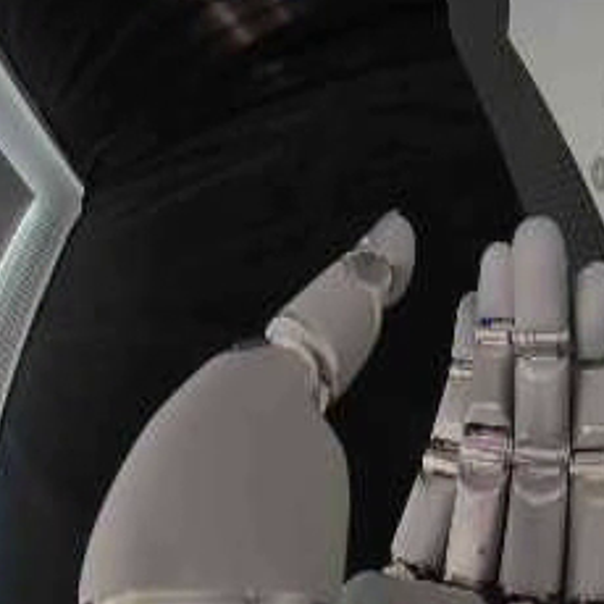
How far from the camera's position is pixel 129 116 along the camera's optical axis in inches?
54.03

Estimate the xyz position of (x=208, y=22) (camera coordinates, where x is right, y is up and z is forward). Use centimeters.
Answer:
(-35.0, 78.4, 114.1)

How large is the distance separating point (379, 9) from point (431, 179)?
618 mm

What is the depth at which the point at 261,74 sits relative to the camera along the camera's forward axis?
51.52 inches

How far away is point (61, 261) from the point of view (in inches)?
58.07

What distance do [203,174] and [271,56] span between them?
42.9cm

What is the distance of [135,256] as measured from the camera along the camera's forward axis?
1.238m

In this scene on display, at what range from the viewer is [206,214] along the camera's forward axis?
1166 mm

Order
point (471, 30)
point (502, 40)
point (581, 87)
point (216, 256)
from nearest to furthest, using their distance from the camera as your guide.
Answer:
point (581, 87)
point (502, 40)
point (471, 30)
point (216, 256)

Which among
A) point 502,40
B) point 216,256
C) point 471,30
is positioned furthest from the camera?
point 216,256

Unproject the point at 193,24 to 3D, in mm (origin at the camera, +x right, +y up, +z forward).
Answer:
(-405, 779, 1139)

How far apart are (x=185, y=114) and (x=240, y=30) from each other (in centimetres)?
37.1

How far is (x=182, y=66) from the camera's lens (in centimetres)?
125.6

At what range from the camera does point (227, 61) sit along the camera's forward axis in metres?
1.265

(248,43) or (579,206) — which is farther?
(248,43)

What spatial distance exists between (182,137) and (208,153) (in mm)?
250

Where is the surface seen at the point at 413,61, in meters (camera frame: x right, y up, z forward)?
(0.346, 0.666, 1.100)

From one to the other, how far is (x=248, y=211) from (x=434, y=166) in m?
0.547

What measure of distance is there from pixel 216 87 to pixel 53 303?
96.3 centimetres

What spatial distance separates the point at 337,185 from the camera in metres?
0.999

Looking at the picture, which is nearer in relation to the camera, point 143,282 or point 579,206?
point 579,206

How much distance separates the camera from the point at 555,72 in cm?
19.1

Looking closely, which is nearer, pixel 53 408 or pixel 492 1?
pixel 492 1
